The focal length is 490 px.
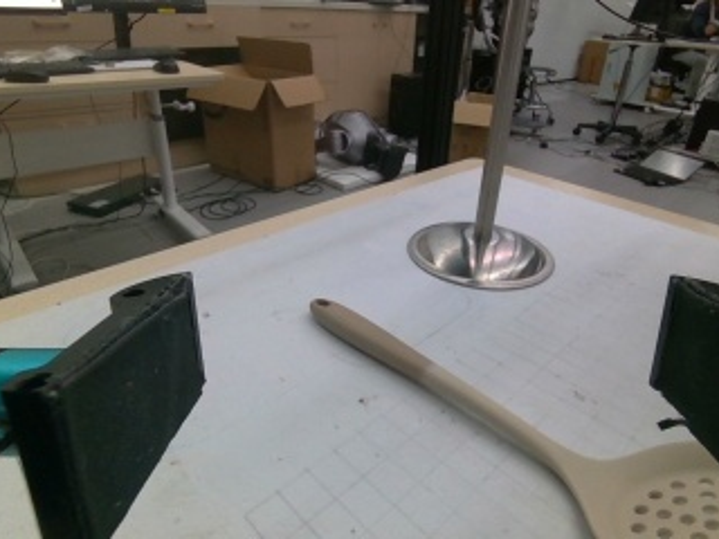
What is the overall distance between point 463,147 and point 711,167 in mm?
1853

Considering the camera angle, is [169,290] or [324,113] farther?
[324,113]

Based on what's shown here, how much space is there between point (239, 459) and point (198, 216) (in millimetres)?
1891

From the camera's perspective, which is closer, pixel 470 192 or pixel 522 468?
pixel 522 468

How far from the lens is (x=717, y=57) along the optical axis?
3357mm

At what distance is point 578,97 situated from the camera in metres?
4.378

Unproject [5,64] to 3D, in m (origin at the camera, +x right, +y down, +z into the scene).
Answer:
(-0.952, -0.555, 1.331)

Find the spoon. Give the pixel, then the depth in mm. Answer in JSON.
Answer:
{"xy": [463, 394], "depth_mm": 309}

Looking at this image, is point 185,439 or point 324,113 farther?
point 324,113

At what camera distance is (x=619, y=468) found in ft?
0.886

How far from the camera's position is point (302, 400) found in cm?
31.1

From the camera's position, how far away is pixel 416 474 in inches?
10.33

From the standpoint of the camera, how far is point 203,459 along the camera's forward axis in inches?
10.52

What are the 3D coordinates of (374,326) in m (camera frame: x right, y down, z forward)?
(0.011, 0.042, 0.357)

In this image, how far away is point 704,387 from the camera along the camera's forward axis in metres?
0.079

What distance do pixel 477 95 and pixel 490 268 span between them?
2731mm

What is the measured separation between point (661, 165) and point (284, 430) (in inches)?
131.69

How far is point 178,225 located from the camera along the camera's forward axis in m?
1.904
